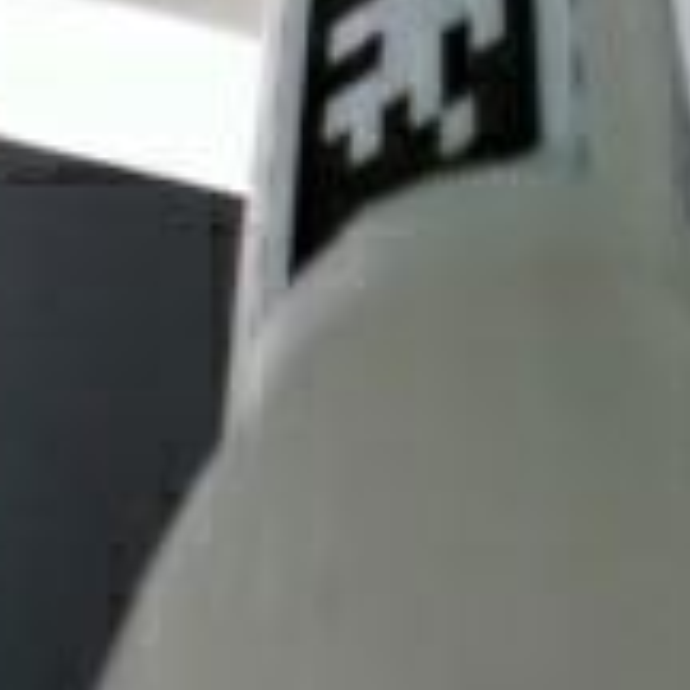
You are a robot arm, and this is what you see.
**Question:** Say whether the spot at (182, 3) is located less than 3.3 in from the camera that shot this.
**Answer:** No

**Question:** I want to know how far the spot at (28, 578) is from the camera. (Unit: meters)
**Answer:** 0.275 m

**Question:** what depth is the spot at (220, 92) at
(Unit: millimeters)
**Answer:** 179 mm

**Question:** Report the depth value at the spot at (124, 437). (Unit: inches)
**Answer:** 10.1 in

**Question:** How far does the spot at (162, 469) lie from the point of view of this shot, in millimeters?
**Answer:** 260 mm

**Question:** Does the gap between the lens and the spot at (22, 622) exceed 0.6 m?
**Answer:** No

